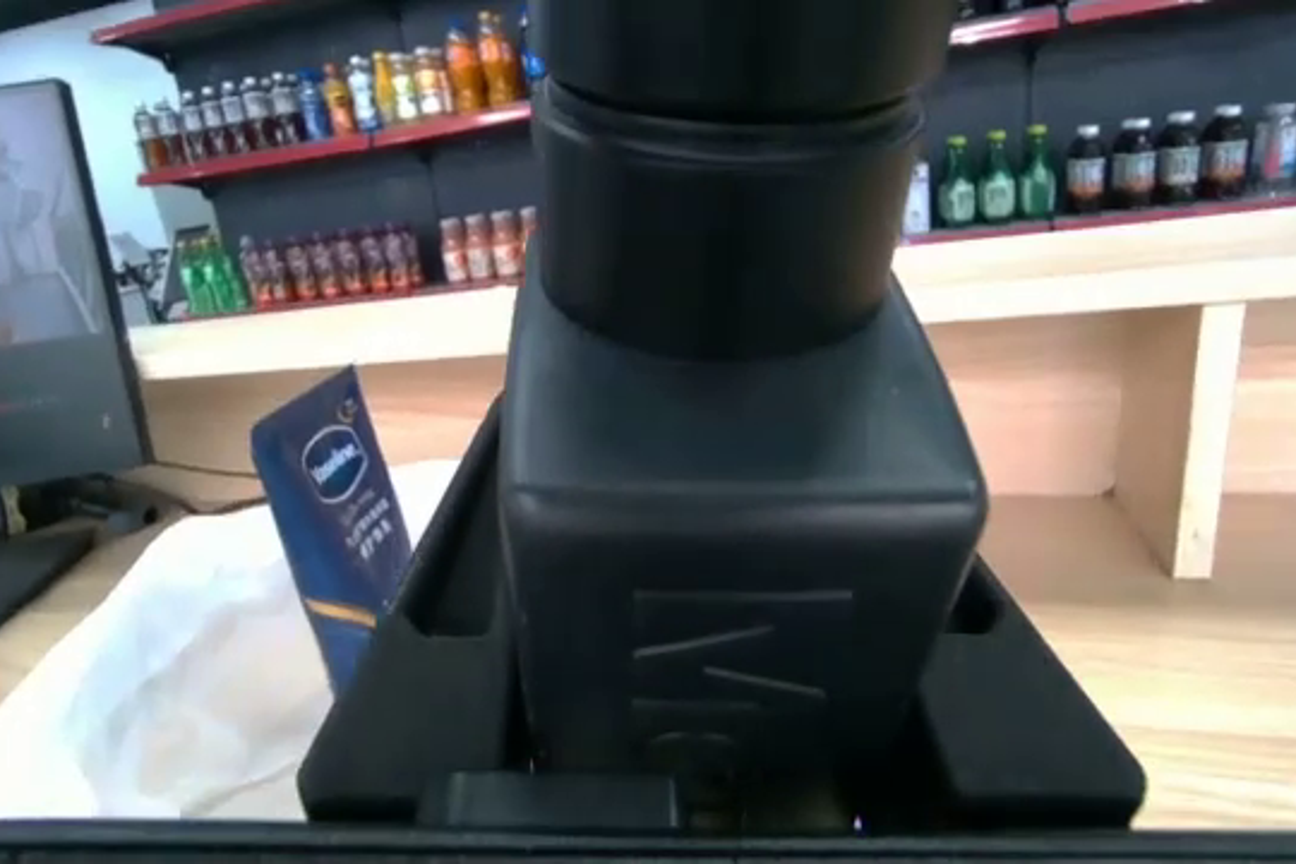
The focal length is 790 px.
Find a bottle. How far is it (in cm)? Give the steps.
Position in the image: (1179, 152)
Edges: (1177, 203), (1181, 112)
Apparent span = √((1181 - 1177)² + (203 - 112)²) = 91 px
Physical span ≈ 16.6 cm
Distance from the camera = focal length × physical span / apparent span = 790 × 16.6 / 91 = 144.1 cm
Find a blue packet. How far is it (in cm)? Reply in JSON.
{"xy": [320, 464], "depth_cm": 31.5}
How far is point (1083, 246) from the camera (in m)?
0.42
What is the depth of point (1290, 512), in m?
0.45
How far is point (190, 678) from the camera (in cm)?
37.3
